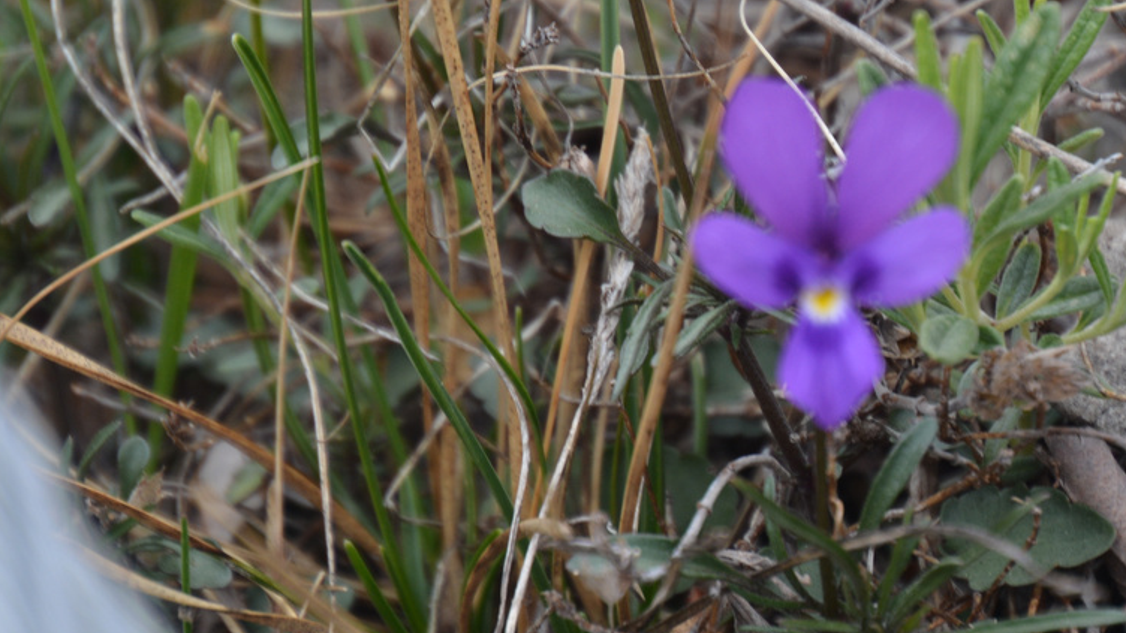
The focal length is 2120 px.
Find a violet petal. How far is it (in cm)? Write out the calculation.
Location: (779, 160)
Edges: (752, 80), (812, 249)
Size in the image = sqrt((812 - 752)^2 + (249 - 80)^2) = 179 px
Physical size ≈ 1.6 cm
Distance from the camera = focal length * physical size / size in the image = 2120 * 1.6 / 179 = 18.9 cm
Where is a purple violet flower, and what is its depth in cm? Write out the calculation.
Location: (834, 231)
Edges: (815, 419), (873, 95)
Size in the image = sqrt((873 - 815)^2 + (419 - 95)^2) = 329 px
Physical size ≈ 2.9 cm
Distance from the camera = focal length * physical size / size in the image = 2120 * 2.9 / 329 = 18.7 cm
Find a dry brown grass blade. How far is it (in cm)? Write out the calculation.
Location: (682, 276)
Edges: (628, 528), (773, 0)
Size in the image = sqrt((773 - 628)^2 + (528 - 0)^2) = 548 px
Physical size ≈ 5.8 cm
Distance from the camera = focal length * physical size / size in the image = 2120 * 5.8 / 548 = 22.4 cm
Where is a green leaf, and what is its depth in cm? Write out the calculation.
Location: (436, 383)
Edges: (354, 243), (511, 521)
Size in the image = sqrt((511 - 354)^2 + (521 - 243)^2) = 319 px
Physical size ≈ 3.5 cm
Distance from the camera = focal length * physical size / size in the image = 2120 * 3.5 / 319 = 23.3 cm
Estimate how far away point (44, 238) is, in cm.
29.6
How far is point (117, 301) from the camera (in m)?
0.301
